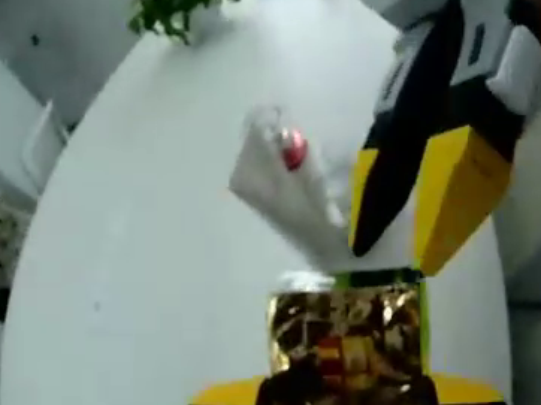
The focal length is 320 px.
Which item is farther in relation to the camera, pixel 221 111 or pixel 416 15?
pixel 221 111

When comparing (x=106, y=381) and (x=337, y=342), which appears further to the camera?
(x=106, y=381)

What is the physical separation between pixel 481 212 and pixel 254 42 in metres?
0.777

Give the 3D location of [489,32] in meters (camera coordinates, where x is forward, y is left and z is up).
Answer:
(0.073, -0.066, 0.058)

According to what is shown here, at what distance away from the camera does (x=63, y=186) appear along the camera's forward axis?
82.2 centimetres

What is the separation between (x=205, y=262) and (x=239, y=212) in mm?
82

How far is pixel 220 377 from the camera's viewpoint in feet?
1.080

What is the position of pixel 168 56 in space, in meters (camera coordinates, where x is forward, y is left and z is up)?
(0.966, 0.366, 0.497)

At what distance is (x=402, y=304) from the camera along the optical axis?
0.362 feet

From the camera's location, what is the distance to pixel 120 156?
707 mm

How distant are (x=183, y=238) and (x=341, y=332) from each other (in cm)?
38.7

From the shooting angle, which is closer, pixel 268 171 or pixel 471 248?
pixel 268 171

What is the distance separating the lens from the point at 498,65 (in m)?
0.067

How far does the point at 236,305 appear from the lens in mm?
369

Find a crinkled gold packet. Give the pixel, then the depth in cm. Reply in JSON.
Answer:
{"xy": [345, 359], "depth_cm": 10.8}

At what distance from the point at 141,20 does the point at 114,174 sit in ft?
1.731

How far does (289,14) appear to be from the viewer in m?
0.769

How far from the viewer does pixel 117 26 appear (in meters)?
2.274
